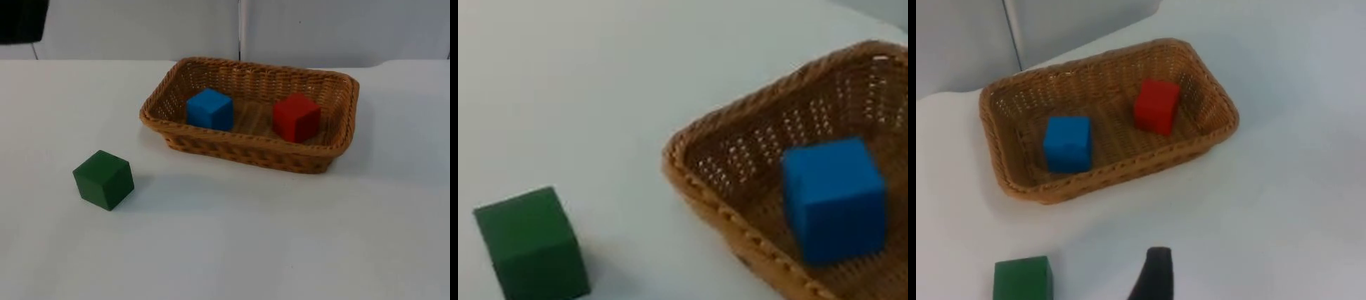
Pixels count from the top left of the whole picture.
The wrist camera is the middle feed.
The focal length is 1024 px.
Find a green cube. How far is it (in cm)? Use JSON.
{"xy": [531, 250], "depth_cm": 57.5}
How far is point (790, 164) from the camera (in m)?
0.601
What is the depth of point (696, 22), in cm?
81.5
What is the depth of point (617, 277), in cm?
62.8
